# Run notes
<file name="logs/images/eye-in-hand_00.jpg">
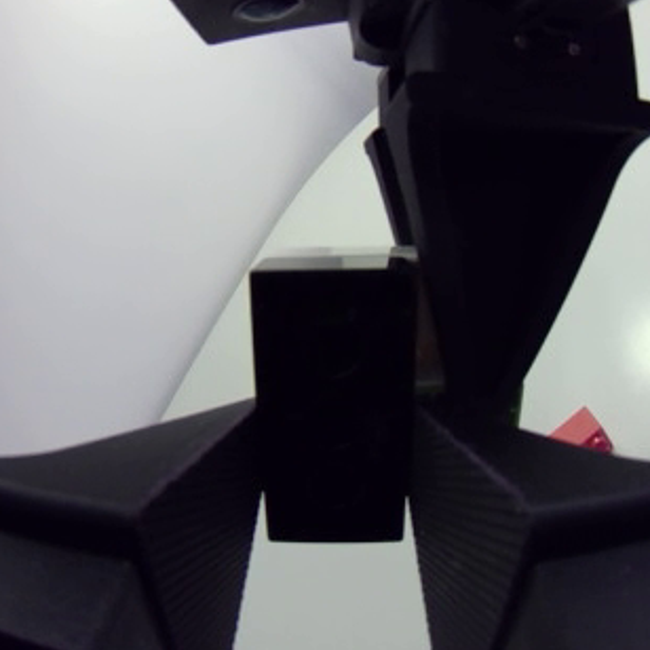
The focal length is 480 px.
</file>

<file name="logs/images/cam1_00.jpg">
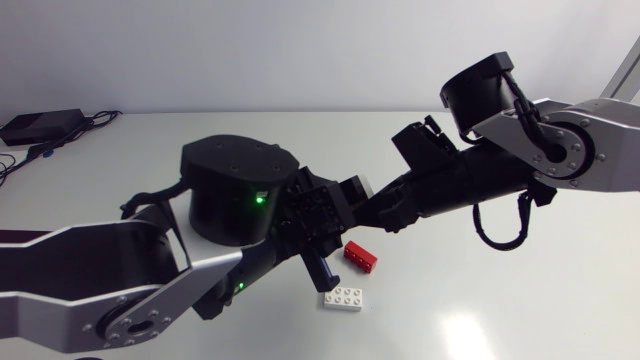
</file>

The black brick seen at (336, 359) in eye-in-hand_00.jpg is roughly 2.9 cm across.
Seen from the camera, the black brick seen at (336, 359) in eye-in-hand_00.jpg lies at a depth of 8.9 cm.
